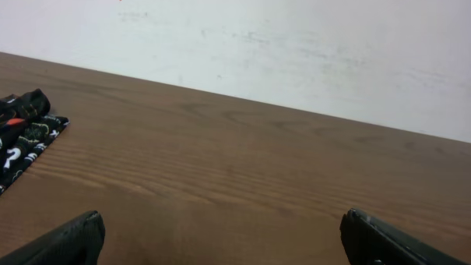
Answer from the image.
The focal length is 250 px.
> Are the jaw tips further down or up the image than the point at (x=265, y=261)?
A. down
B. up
B.
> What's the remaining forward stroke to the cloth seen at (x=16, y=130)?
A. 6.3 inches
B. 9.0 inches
B.
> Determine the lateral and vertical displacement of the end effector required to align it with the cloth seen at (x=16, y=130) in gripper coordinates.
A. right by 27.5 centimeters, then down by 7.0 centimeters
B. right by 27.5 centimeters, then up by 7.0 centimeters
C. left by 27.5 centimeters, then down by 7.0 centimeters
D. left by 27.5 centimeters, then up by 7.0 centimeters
C.
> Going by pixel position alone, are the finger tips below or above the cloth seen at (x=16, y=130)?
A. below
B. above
A.
